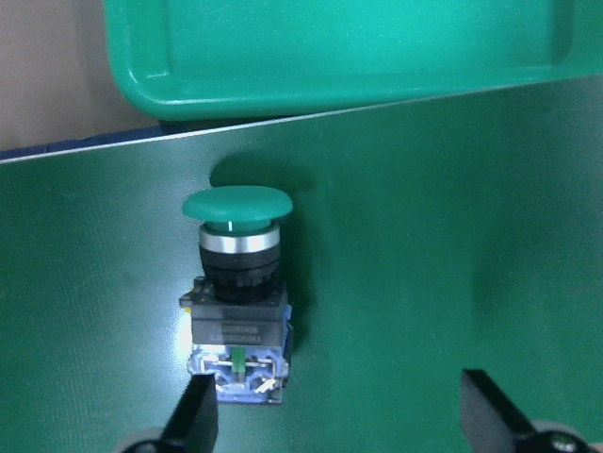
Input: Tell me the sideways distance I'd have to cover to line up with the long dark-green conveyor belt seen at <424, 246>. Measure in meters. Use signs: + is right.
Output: 0.036
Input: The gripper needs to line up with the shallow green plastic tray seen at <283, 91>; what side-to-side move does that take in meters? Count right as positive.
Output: -0.022
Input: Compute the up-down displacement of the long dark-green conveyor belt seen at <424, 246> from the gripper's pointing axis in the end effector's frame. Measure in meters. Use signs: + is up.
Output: 0.048
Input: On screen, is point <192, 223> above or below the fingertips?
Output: above
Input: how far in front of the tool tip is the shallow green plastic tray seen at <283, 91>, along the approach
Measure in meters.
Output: 0.065
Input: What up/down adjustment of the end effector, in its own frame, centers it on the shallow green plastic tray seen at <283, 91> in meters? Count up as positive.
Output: 0.117
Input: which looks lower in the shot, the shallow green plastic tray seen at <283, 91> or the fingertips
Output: the fingertips
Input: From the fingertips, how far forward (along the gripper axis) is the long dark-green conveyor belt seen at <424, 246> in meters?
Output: 0.019
